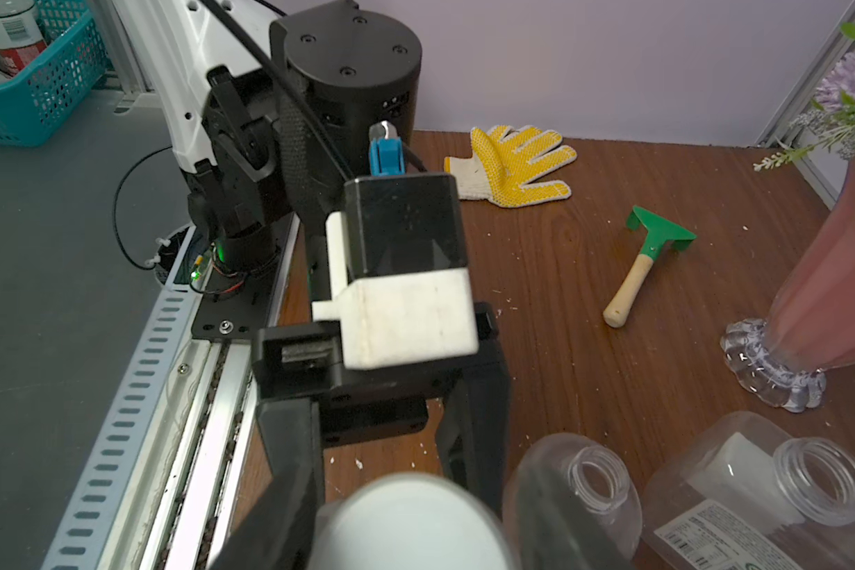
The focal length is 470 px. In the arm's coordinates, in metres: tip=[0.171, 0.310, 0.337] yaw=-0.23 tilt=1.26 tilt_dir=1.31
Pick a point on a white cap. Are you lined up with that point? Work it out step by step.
White cap: pixel (412, 568)
Going straight down, the gripper lands at: (399, 489)
Offset right in the image ≈ 0.000 m
Offset up in the image ≈ -0.015 m
Image right, in the arm's axes = (cos(yaw), sin(yaw)) = (cos(-0.23), sin(-0.23)) = (0.974, -0.228)
Image up, in the arm's axes = (-sin(yaw), cos(yaw)) = (0.228, 0.974)
Move = offset right × image right + offset up × image up = 0.000 × (0.974, -0.228) + (-0.015) × (0.228, 0.974) = (-0.003, -0.015) m
Goal = tip + move = (0.171, 0.310) + (-0.003, -0.015) = (0.168, 0.295) m
Distance to move = √((-0.003)² + (-0.015)²) = 0.015 m
Lined up (within 0.02 m)? 0.015 < 0.02, so yes
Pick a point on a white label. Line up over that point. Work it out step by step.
White label: pixel (723, 547)
Going straight down, the gripper lands at: (399, 489)
Offset right in the image ≈ 0.234 m
Offset up in the image ≈ 0.049 m, after correcting for the viewing angle (in raw pixels, the point is below the landing spot)
Image right, in the arm's axes = (cos(yaw), sin(yaw)) = (cos(-0.23), sin(-0.23)) = (0.974, -0.228)
Image up, in the arm's axes = (-sin(yaw), cos(yaw)) = (0.228, 0.974)
Move = offset right × image right + offset up × image up = 0.234 × (0.974, -0.228) + 0.049 × (0.228, 0.974) = (0.239, -0.006) m
Goal = tip + move = (0.171, 0.310) + (0.239, -0.006) = (0.410, 0.304) m
Distance to move = √(0.239² + (-0.006)²) = 0.239 m
Lined up already (within 0.02 m)? 0.239 ≥ 0.02, so no
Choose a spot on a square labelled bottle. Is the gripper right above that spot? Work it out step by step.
Square labelled bottle: pixel (760, 509)
Going straight down, the gripper lands at: (399, 489)
Offset right in the image ≈ 0.227 m
Offset up in the image ≈ 0.054 m, after correcting for the viewing angle (in raw pixels, the point is below the landing spot)
Image right, in the arm's axes = (cos(yaw), sin(yaw)) = (cos(-0.23), sin(-0.23)) = (0.974, -0.228)
Image up, in the arm's axes = (-sin(yaw), cos(yaw)) = (0.228, 0.974)
Move = offset right × image right + offset up × image up = 0.227 × (0.974, -0.228) + 0.054 × (0.228, 0.974) = (0.233, 0.001) m
Goal = tip + move = (0.171, 0.310) + (0.233, 0.001) = (0.404, 0.311) m
Distance to move = √(0.233² + 0.001²) = 0.233 m
Lined up (within 0.02 m)? 0.233 ≥ 0.02, so no
